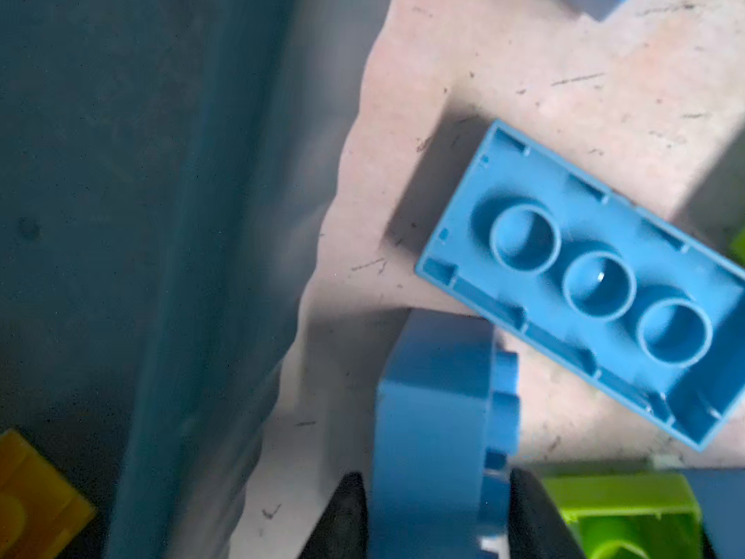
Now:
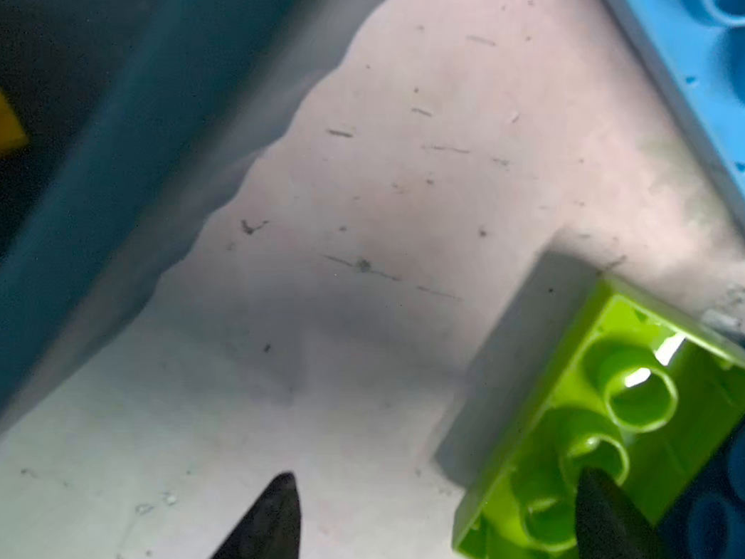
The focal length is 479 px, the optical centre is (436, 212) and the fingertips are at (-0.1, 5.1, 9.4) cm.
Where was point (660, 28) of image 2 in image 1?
[489, 286]
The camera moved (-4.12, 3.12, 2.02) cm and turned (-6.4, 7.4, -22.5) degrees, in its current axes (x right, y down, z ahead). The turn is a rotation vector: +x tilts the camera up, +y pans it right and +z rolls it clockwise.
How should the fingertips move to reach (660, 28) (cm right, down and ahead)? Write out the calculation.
Match in image 1: (489, 286)
Lens distortion: small
With the camera's turn undone = (489, 286) rotated by (6.4, -7.4, 22.5) degrees = (407, 236)
Parallax in x = 407 - 660 = -253 px
Pixels from centre = 407 - 436 = -29 px
Depth = (focal length × move right - pixels from centre × move ahead) / parallax = (479 × (-4.12) - (-29) × 2.02) / (-253) = (-1973.48 - (-58.58)) / (-253) = -1914.9 / (-253) = 7.6 cm
Right of the camera ≈ 3.5 cm
Down from the camera ≈ -2.7 cm
From the fingertips = (right, down, depth) - fingertips = (3.5, -2.7, 7.6) - (-0.1, 5.1, 9.4) = (3.6, -7.8, -1.8) cm
Between the fingers? no
